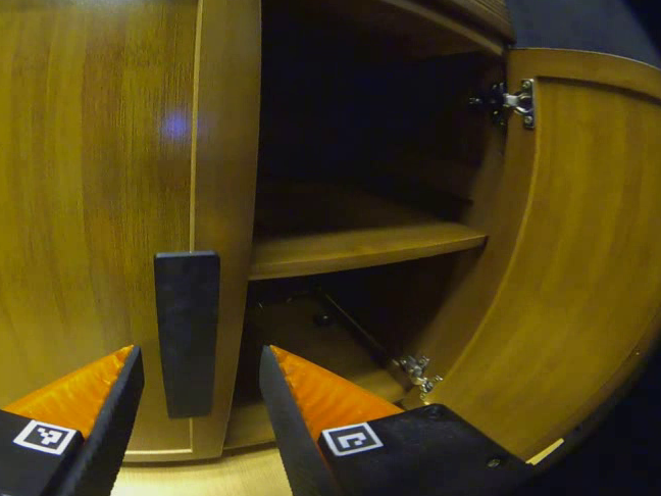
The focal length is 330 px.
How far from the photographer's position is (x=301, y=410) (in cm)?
9.5

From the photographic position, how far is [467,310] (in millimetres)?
276

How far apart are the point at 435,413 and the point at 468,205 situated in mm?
237

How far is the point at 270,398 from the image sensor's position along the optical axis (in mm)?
124

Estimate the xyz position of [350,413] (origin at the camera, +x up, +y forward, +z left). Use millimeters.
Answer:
(-59, 93, -12)

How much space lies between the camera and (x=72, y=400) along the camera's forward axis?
0.07 metres

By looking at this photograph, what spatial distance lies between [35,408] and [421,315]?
322 mm

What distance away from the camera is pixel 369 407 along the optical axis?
3.80 inches

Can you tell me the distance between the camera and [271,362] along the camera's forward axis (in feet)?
0.43

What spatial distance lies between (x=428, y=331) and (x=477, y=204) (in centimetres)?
14.1

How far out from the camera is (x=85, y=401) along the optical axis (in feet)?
0.24

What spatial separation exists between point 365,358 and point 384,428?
1.037 feet

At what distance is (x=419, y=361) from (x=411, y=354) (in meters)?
0.01

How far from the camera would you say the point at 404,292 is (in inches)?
13.65

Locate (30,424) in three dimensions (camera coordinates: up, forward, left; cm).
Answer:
(-5.6, 4.5, 6.5)

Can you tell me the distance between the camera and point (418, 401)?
12.32 inches

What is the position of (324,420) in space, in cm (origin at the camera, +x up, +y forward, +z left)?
(-6.0, 8.9, -0.4)
